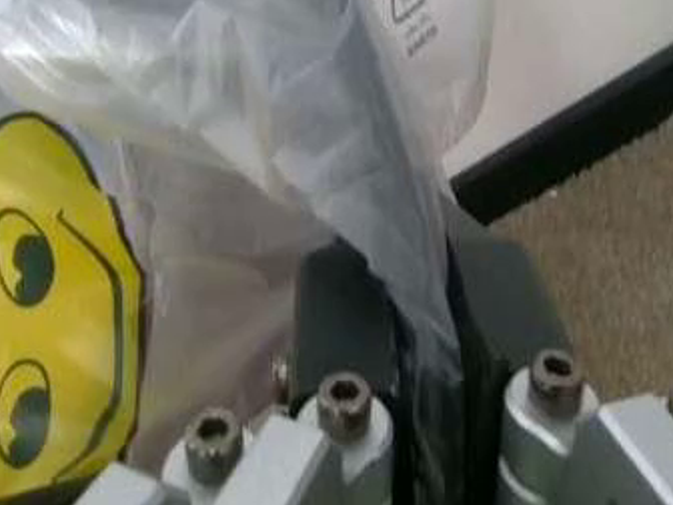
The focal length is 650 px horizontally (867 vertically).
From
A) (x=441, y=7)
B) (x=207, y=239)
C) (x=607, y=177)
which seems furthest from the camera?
(x=607, y=177)

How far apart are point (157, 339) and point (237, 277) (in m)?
0.027

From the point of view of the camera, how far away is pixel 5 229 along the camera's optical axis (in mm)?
181

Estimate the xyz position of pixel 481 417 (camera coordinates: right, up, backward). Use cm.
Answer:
(2.1, -1.8, -9.5)

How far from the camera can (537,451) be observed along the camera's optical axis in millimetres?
86

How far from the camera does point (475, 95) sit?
28.5cm

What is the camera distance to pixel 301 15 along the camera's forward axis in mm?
120

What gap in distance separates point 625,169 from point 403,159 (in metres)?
0.443

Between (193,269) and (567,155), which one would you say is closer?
(193,269)

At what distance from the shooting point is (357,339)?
0.097m

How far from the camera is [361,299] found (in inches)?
4.07

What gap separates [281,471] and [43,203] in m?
0.132

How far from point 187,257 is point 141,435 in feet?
0.124

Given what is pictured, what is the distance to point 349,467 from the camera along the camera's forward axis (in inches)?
3.27

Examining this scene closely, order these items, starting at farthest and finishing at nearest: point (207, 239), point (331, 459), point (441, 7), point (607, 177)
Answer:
point (607, 177)
point (441, 7)
point (207, 239)
point (331, 459)

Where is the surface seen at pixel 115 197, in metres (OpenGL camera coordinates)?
(-0.059, 0.011, -0.172)

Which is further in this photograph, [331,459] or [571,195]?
[571,195]

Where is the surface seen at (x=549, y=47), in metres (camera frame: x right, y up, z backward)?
(0.151, 0.109, -0.460)

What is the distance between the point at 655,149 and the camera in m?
0.493

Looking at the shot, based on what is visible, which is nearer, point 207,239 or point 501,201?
point 207,239

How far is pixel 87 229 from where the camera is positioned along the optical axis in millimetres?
176
